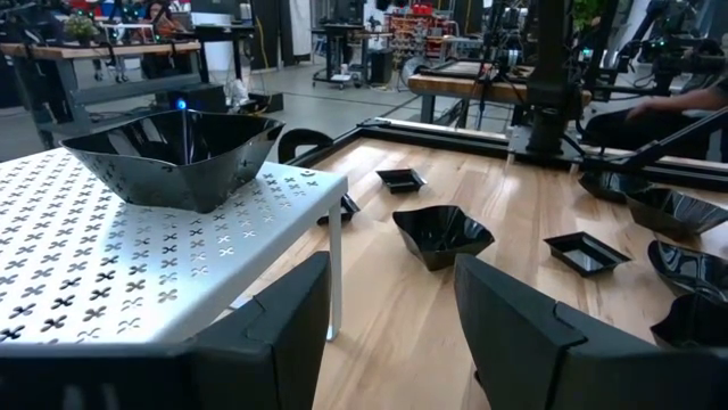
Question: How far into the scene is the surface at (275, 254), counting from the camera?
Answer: About 7.1 in.

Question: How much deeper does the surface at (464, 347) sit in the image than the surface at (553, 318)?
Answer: About 8.1 in.

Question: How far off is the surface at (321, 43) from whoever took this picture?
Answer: About 186.5 in.

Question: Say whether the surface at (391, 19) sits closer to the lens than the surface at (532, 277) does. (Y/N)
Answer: N.

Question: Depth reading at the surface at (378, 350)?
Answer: About 10.6 in.

